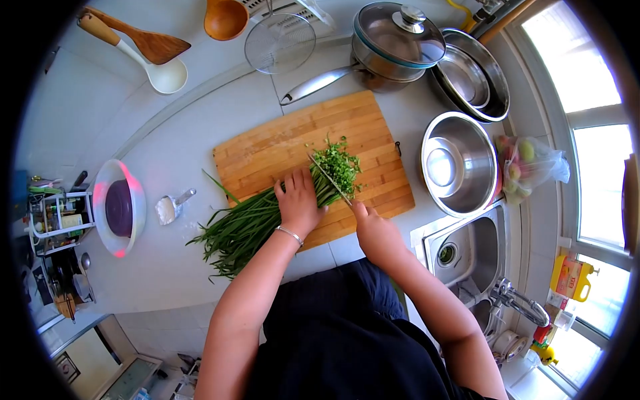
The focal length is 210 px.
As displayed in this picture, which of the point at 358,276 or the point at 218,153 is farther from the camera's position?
the point at 218,153

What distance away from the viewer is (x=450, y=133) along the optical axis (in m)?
0.425

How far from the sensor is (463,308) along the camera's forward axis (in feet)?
0.798

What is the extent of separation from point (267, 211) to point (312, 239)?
123 mm

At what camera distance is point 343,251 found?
1.659 ft

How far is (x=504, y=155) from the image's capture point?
433mm

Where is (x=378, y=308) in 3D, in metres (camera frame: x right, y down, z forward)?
(0.113, 0.211, 0.349)

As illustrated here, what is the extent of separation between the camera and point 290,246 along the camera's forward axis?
35.2cm

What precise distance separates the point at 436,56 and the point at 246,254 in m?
0.603

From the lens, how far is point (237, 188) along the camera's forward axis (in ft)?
1.541

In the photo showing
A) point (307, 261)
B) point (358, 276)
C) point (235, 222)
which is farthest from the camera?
point (307, 261)

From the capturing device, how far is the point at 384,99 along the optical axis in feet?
1.557

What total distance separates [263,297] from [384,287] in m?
0.266

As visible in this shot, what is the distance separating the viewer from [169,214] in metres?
0.458

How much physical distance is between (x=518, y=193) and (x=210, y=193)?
3.124ft

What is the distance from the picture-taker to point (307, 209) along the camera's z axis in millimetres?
396

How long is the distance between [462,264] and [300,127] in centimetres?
82.1

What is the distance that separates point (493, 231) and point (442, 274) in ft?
0.905

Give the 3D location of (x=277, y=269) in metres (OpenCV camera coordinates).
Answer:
(-0.071, 0.115, 0.322)

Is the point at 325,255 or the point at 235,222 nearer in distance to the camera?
the point at 235,222

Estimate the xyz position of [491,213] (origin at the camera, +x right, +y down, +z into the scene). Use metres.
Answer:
(0.594, 0.044, 0.524)

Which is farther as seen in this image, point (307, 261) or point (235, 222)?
point (307, 261)

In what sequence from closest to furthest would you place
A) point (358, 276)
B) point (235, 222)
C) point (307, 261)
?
point (358, 276) → point (235, 222) → point (307, 261)
